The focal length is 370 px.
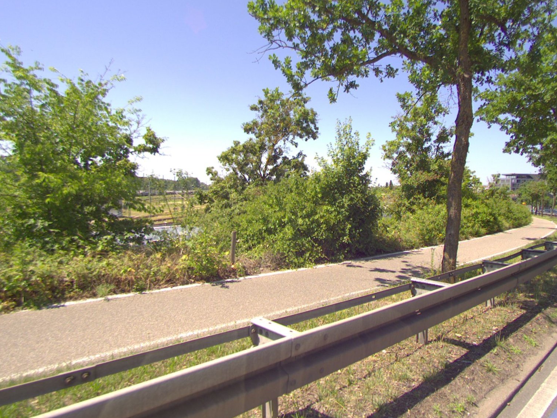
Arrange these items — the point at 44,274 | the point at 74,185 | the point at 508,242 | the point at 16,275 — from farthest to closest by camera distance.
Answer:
1. the point at 508,242
2. the point at 74,185
3. the point at 44,274
4. the point at 16,275

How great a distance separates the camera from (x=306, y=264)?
747cm

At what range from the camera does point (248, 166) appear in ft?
56.5

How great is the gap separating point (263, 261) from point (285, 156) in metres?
10.2

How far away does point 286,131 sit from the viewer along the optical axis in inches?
636

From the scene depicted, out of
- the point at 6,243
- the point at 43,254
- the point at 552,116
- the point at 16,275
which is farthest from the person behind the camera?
the point at 552,116

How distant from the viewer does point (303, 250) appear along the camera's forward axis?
8.00 m

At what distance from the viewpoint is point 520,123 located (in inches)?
507

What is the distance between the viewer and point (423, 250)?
1018cm

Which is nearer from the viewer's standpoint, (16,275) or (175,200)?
(16,275)

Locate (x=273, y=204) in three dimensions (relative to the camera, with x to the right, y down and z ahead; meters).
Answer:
(-0.11, -0.10, 8.63)

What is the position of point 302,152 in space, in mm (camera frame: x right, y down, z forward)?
(1158, -2557, 17256)

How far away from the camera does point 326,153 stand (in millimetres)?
9202

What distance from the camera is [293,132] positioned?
16.4 m

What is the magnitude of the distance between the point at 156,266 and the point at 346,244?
5.01m

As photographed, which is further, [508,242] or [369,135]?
[508,242]

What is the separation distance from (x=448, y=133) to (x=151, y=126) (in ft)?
46.0

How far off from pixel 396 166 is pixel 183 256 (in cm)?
1231

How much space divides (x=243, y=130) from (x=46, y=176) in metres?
12.2

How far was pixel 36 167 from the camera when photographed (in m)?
6.77

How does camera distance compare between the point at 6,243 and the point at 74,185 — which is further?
the point at 6,243

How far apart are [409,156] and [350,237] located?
420 inches

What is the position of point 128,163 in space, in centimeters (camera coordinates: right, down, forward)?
(-349, -102, 868)
